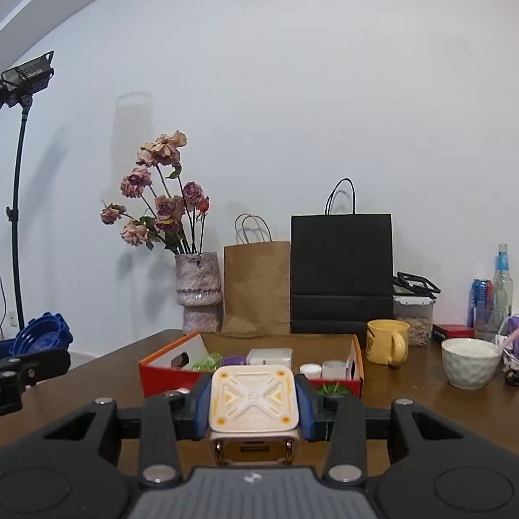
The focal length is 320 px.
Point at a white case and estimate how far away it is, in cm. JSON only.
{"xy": [269, 356], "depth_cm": 58.7}
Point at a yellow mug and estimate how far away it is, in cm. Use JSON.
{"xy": [387, 342], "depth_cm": 60.0}
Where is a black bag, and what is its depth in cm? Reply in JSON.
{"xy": [340, 272], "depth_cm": 74.0}
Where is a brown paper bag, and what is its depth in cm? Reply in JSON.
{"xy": [255, 293], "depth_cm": 86.2}
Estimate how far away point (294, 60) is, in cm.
76.6
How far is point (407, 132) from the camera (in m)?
0.71
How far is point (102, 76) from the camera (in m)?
1.00
